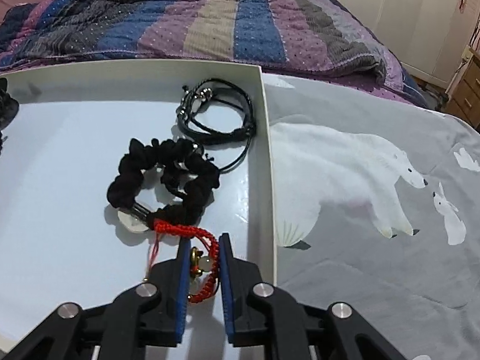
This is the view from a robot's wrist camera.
The white tray at (38, 239) remains still. In the picture, must the black scrunchie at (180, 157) travel down or up to get to it?

Down.

Which side is the black scrunchie on compared to the white tray at (38, 239) in the image, right or left?

Right.

Fingers open to 10 cm. Is the black scrunchie narrow enough for them?

Yes.

